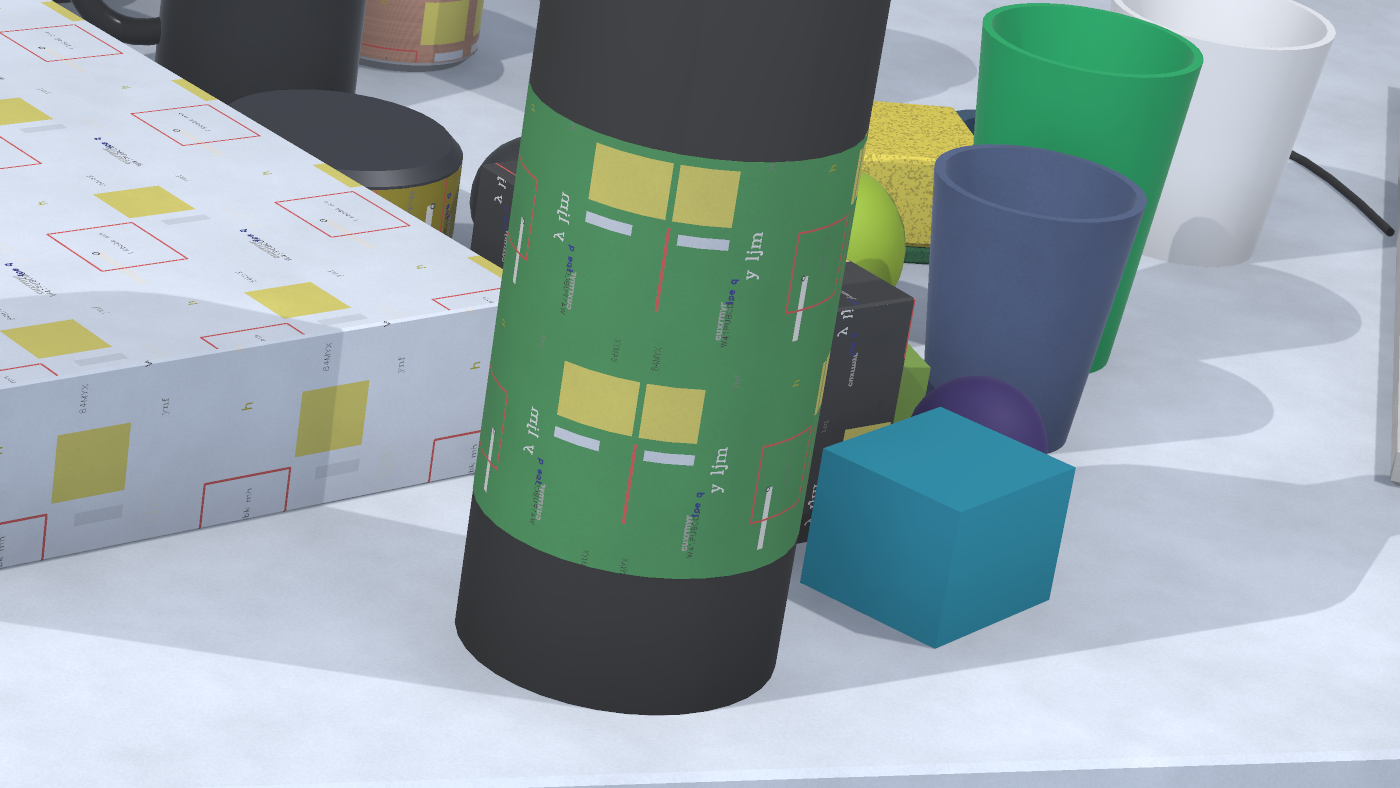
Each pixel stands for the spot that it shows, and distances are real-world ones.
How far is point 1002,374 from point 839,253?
214 millimetres

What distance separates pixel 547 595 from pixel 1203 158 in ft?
1.476

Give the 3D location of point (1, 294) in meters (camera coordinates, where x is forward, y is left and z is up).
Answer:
(1.090, 0.192, 0.027)

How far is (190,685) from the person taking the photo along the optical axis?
1013 millimetres

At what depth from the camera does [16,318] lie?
107.6 centimetres

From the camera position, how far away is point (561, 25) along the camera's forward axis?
984 millimetres

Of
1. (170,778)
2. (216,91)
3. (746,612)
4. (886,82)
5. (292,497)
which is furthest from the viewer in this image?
(886,82)

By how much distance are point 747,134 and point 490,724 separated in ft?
0.553

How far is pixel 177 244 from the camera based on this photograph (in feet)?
3.751

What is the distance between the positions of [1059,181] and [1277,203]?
26.8cm

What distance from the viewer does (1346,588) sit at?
3.860ft

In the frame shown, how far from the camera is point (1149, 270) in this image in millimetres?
1407

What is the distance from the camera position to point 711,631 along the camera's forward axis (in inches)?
40.61

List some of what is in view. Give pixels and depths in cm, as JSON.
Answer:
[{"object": "cup", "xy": [1233, 120], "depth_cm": 138.9}]

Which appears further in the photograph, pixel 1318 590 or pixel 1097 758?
pixel 1318 590

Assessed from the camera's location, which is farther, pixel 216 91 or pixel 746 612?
pixel 216 91

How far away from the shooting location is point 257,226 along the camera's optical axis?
3.825ft

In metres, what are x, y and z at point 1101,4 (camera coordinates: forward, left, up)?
(1.709, -0.173, 0.168)
